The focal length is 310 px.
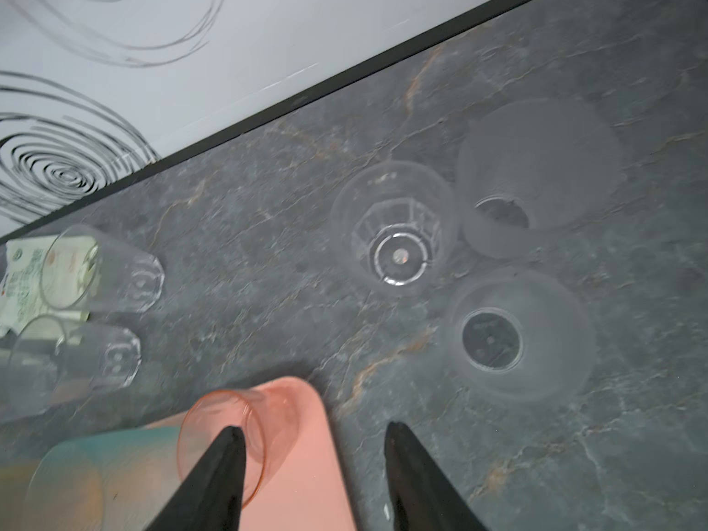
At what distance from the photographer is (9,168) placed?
38.1 centimetres

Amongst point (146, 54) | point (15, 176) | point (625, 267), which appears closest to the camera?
point (625, 267)

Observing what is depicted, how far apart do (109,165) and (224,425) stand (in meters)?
0.406

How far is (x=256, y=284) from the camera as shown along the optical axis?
1.049 feet

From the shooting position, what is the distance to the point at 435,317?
274 mm

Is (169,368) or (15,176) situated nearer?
(169,368)

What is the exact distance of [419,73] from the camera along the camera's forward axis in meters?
0.332

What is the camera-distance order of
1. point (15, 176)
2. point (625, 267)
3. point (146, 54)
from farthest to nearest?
1. point (15, 176)
2. point (146, 54)
3. point (625, 267)

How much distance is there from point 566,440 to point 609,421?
0.097 feet

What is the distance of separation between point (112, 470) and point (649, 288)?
390 millimetres

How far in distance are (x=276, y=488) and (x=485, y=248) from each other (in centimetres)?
26.4

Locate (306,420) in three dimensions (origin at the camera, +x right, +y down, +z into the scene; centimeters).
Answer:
(-4.4, 12.9, 27.3)

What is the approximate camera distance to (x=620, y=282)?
25.3 centimetres

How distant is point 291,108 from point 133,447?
1.203 feet

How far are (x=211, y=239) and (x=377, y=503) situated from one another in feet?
0.965

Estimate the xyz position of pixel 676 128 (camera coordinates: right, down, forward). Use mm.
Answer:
(241, -98, 269)

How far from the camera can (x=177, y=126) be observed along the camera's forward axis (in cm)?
39.0

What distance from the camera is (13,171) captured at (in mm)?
384

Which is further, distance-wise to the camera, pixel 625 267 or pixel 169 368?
pixel 169 368

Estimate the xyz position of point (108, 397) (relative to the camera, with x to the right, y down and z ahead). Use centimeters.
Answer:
(-29.1, 14.7, 33.1)

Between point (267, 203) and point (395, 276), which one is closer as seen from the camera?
point (395, 276)

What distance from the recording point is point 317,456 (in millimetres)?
264

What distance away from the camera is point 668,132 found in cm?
27.0
